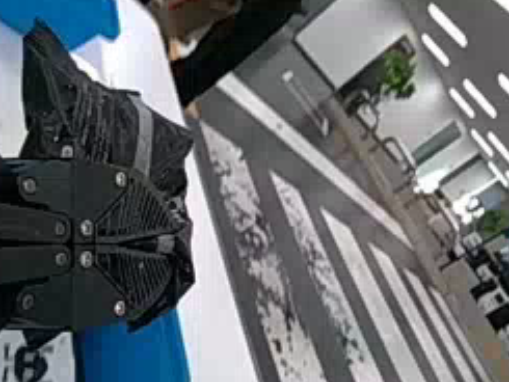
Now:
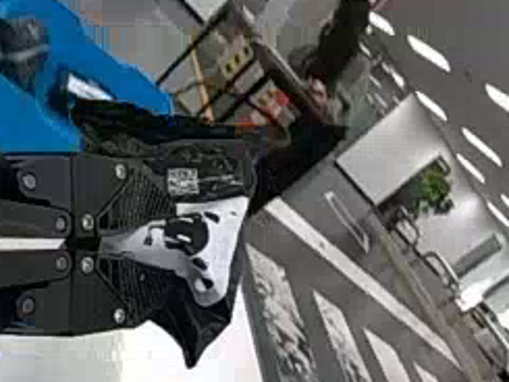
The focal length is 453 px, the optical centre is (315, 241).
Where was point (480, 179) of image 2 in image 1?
[444, 61]
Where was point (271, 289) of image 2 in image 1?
[227, 168]
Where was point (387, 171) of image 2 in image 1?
[349, 51]
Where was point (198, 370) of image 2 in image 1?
hidden
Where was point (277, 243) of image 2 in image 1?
[233, 123]
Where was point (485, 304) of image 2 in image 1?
[440, 191]
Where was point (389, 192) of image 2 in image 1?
[351, 74]
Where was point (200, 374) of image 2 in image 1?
hidden
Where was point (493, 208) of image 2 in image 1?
[454, 94]
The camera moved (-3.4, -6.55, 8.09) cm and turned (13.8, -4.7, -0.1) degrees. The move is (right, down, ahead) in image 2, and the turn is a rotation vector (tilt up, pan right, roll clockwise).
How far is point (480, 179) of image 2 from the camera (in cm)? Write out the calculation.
Match in image 1: (444, 61)
Lens distortion: small
Without the rotation = (444, 61) rotated by (-13.8, 4.7, 0.1) degrees = (476, 176)
Shift in x = 476 - 480 = -4 px, too small to triangulate
Depth by eye ≈ 633.2 cm
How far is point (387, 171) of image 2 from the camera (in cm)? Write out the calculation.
Match in image 1: (349, 51)
Lens distortion: small
Without the rotation = (349, 51) rotated by (-13.8, 4.7, 0.1) degrees = (384, 169)
Shift in x = 384 - 387 = -3 px, too small to triangulate
Depth by eye ≈ 640.3 cm
